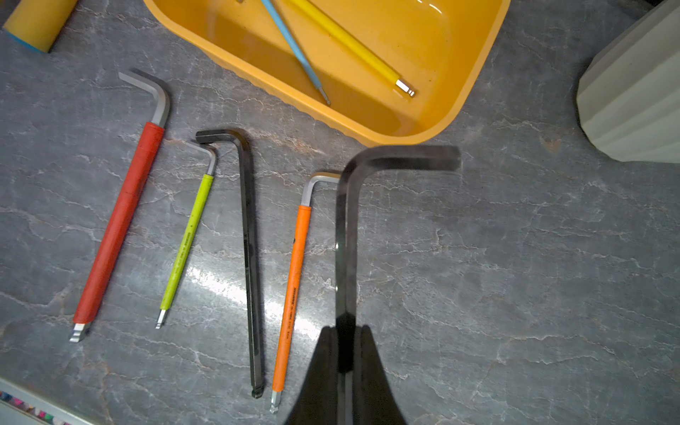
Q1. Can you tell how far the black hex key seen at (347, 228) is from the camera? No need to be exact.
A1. About 9 centimeters from the camera.

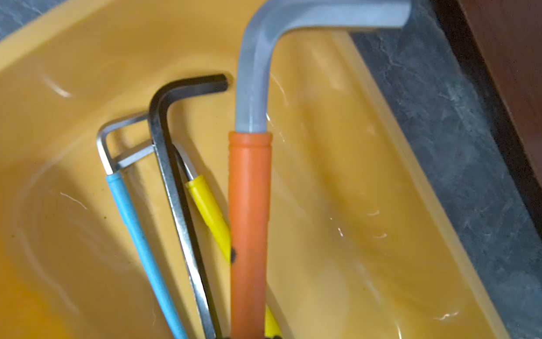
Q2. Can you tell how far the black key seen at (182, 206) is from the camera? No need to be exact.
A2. About 14 centimeters from the camera.

